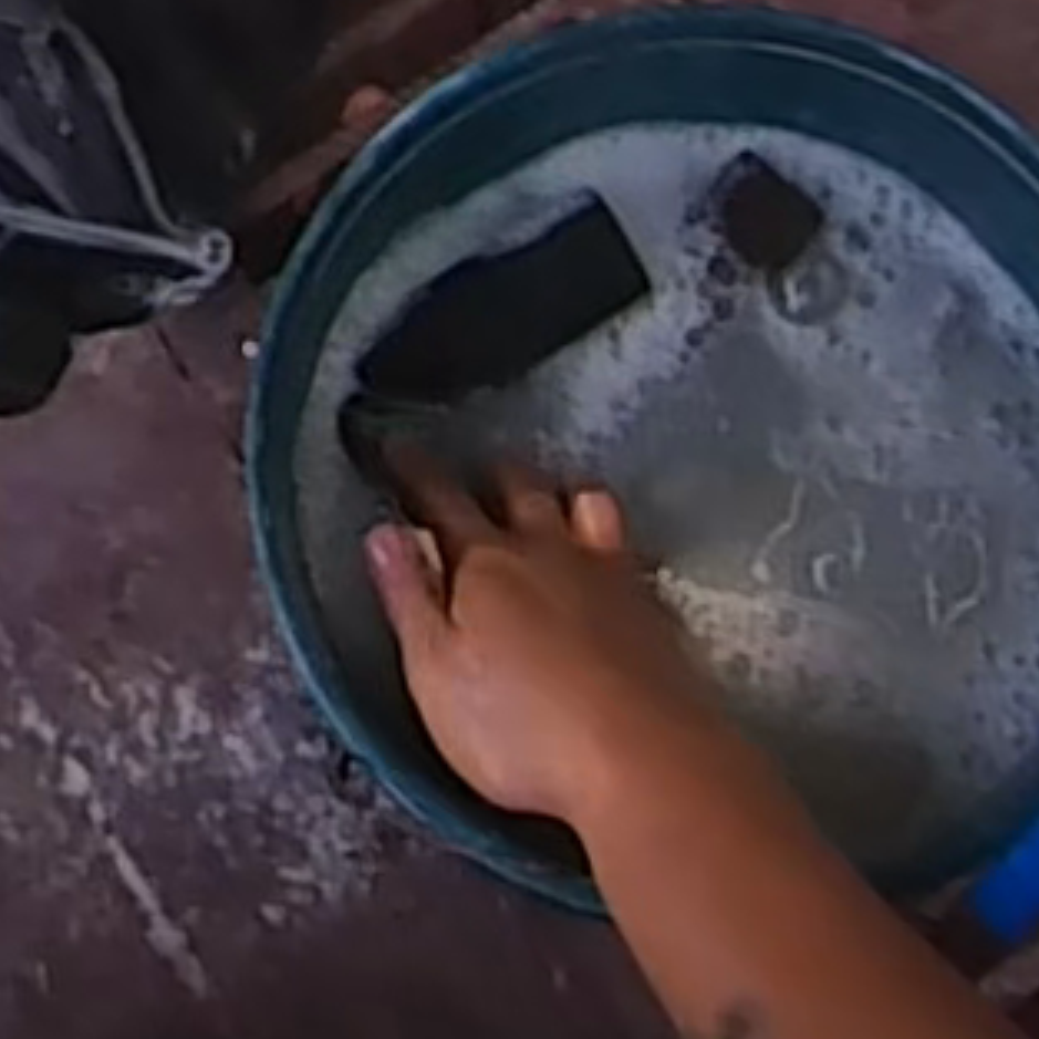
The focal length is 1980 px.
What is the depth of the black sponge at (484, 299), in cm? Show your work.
Endpoints: (355, 398), (631, 244)
Actual size ≈ 11.6 cm
Apparent size = √((631 − 355)² + (398 − 244)²) = 316 px
Depth = focal length × actual size / apparent size = 1980 × 11.6 / 316 = 72.7 cm
